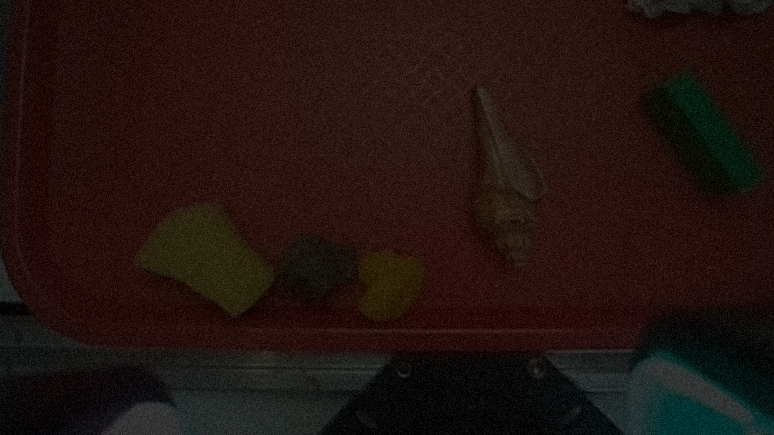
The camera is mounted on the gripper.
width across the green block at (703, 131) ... 2.9 centimeters
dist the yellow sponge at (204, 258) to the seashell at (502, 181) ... 13.6 centimeters
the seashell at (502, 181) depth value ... 26.4 centimeters
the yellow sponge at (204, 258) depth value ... 26.6 centimeters
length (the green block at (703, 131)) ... 5.9 centimeters
